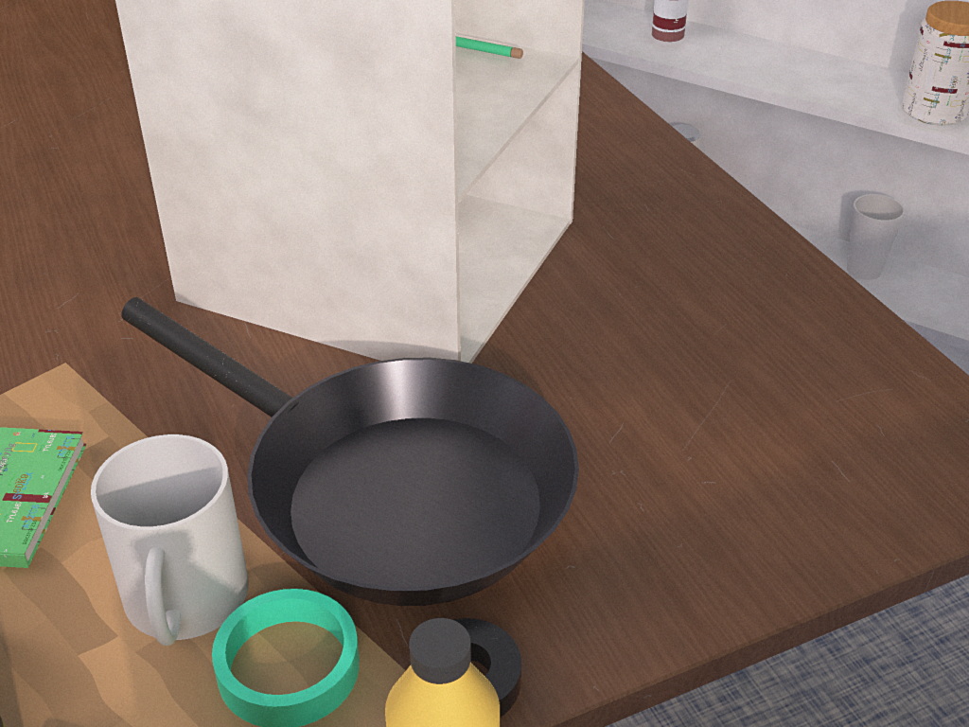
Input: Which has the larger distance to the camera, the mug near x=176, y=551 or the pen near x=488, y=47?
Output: The pen
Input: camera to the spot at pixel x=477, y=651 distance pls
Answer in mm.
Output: Approximately 798 mm
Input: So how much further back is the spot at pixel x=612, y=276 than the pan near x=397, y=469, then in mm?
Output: Approximately 203 mm
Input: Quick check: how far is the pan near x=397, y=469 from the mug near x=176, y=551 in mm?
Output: Approximately 217 mm
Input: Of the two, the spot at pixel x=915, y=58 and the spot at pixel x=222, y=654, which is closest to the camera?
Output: The spot at pixel x=222, y=654
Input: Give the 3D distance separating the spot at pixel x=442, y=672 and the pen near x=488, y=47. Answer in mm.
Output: Approximately 670 mm
